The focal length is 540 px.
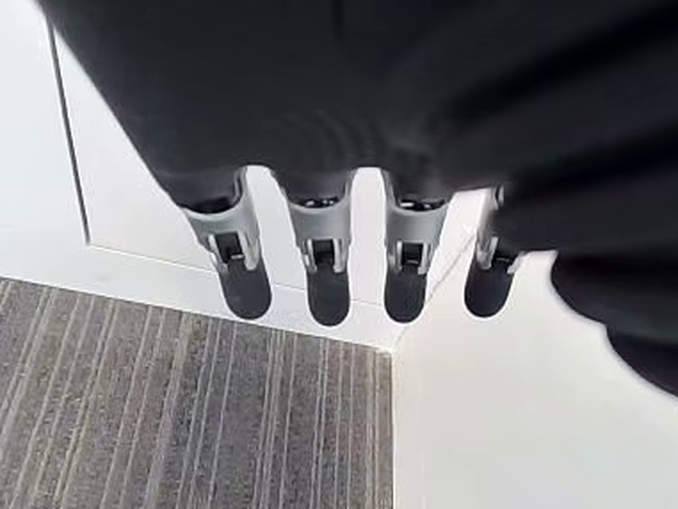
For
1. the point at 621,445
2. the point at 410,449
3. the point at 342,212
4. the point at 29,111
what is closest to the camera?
the point at 342,212

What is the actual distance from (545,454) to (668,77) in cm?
36.8

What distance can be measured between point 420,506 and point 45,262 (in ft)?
1.559

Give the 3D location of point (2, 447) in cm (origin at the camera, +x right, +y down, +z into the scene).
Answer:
(-31.4, 18.2, 52.0)

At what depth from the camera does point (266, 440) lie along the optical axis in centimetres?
57.5

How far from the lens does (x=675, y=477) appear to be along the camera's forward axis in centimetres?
25.0

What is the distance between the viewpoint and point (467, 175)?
0.072 meters

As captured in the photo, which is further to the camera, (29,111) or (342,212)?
(29,111)

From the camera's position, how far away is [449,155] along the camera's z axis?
7.1 cm

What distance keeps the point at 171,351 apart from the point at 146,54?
0.585 m

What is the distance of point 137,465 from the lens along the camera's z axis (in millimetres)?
535

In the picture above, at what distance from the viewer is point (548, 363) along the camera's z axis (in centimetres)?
38.1

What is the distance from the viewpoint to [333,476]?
566mm

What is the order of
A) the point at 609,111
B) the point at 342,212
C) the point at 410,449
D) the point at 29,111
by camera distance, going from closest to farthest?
the point at 609,111 < the point at 342,212 < the point at 29,111 < the point at 410,449

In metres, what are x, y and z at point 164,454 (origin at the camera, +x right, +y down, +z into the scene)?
(-0.177, 0.203, 0.546)

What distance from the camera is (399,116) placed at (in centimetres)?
6.9

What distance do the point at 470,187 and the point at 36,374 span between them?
60.2 cm

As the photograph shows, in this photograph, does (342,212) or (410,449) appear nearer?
(342,212)

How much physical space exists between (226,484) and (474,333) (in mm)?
295

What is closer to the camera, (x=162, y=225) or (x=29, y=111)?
(x=29, y=111)

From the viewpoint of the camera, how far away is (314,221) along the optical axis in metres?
0.154

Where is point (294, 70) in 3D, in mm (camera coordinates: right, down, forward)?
(-5, -21, 68)
